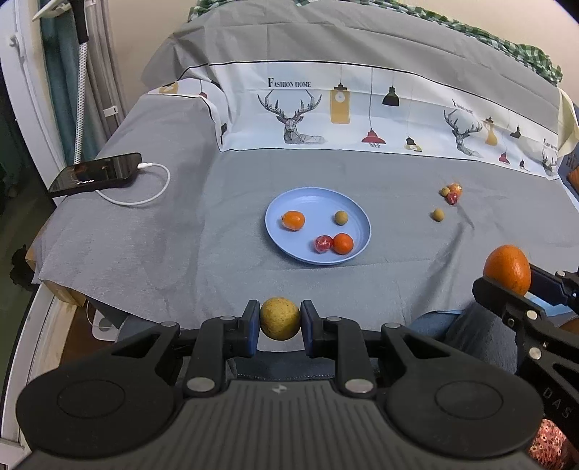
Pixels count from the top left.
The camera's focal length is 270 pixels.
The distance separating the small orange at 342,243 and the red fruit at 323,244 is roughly 3.4 cm.
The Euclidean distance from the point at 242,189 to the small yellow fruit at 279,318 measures 49.2 cm.
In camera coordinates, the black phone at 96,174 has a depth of 33.1 cm.
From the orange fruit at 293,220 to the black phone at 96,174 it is 34.9 cm.
